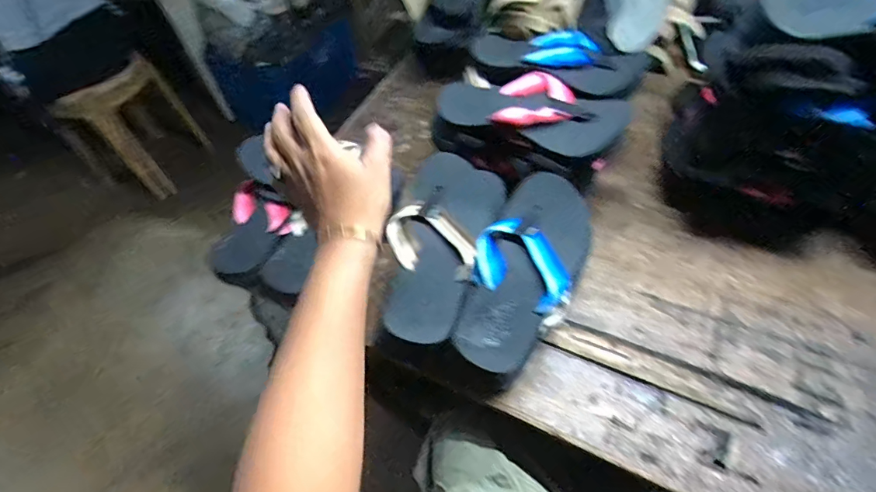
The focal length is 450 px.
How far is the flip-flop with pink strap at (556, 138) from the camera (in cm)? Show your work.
Opposite edges: (435, 108), (625, 129)
Physical size ≈ 24.0 cm
Size in the image = √((625 − 435)² + (129 − 108)²) = 191 px
Depth = focal length × physical size / size in the image = 450 × 24.0 / 191 = 56.5 cm
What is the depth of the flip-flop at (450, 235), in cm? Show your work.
Opposite edges: (467, 161), (395, 336)
Physical size ≈ 21.4 cm
Size in the image = √((467 − 395)² + (336 − 161)²) = 189 px
Depth = focal length × physical size / size in the image = 450 × 21.4 / 189 = 51.0 cm
